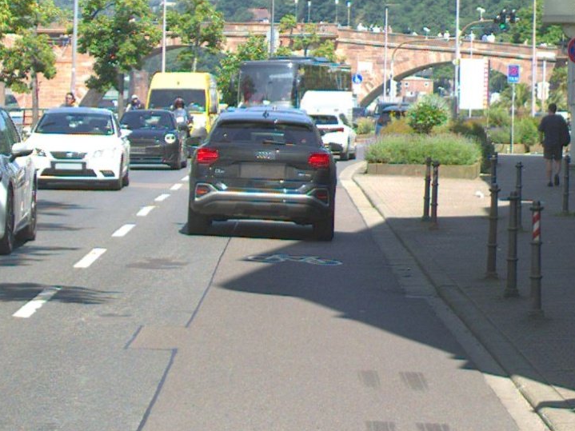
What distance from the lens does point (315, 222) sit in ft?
108

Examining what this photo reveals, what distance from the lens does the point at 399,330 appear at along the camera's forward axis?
66.3 feet

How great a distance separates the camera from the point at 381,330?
2015 centimetres

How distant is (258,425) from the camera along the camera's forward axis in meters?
13.9

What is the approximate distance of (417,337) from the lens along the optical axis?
1953cm

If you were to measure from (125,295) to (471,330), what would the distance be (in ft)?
11.3

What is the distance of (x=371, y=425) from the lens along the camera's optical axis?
46.0 feet

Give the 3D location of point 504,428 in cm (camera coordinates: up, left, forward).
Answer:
(-110, -113, 1429)

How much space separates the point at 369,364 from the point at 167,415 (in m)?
3.20

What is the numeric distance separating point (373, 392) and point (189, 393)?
1124 millimetres

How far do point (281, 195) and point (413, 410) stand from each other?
17153 mm

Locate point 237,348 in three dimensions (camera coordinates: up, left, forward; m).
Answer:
(-0.87, 0.33, 18.09)

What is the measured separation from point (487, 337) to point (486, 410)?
523 centimetres

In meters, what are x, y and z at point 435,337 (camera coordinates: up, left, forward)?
(-0.87, -1.06, 19.62)

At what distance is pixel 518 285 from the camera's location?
980 inches

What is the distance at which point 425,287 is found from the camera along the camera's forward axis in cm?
2546

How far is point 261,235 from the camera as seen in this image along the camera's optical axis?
107 ft

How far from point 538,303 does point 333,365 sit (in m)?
5.65
